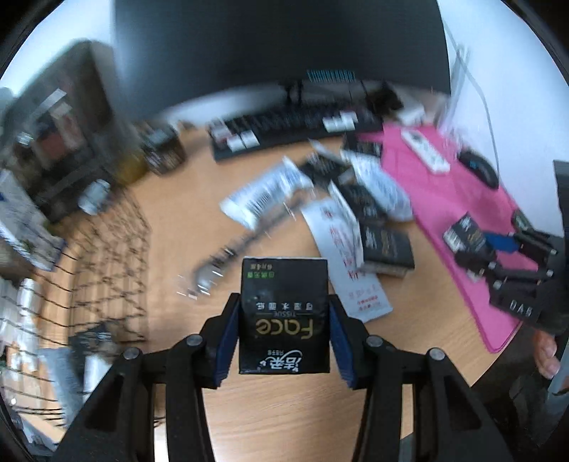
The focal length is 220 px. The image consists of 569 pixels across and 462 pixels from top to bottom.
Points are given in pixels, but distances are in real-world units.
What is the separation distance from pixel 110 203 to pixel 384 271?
420 millimetres

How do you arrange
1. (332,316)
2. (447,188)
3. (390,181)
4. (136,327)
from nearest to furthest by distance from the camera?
(332,316) → (136,327) → (390,181) → (447,188)

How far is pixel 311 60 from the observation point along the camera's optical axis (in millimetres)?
206

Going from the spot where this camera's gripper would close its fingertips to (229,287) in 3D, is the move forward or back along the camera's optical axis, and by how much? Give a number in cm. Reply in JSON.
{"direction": "forward", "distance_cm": 7.8}

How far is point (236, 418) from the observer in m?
0.139

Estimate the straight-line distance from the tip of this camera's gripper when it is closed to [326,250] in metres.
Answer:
0.100

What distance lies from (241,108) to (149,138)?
0.217m

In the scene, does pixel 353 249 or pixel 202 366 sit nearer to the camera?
pixel 202 366

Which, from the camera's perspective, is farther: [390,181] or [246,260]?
[390,181]

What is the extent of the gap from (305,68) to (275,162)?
5.86 inches

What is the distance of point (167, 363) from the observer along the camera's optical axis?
0.199 feet

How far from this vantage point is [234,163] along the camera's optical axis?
0.318m

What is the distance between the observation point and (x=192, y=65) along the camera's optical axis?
0.593 feet

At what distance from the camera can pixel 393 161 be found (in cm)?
30.4

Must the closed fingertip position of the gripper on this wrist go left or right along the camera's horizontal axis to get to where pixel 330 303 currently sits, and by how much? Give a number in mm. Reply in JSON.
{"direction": "right", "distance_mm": 25}

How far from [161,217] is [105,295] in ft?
0.432

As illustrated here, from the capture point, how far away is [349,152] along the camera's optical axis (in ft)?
0.943

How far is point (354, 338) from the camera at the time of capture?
0.080 metres

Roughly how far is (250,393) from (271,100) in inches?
19.79

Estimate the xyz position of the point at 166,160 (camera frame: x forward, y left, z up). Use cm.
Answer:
(29.5, 18.2, 12.9)

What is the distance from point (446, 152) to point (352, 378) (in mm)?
470

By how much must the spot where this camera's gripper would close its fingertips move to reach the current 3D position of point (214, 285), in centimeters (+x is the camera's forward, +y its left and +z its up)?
(7.9, 6.7, -1.0)

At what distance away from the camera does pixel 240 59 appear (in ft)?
0.625

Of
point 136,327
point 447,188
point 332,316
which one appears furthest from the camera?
point 447,188

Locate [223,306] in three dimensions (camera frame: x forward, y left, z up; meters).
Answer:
(0.198, 0.056, -0.062)

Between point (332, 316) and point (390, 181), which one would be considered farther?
point (390, 181)

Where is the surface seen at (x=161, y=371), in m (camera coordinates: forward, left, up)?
(0.061, 0.044, -0.048)
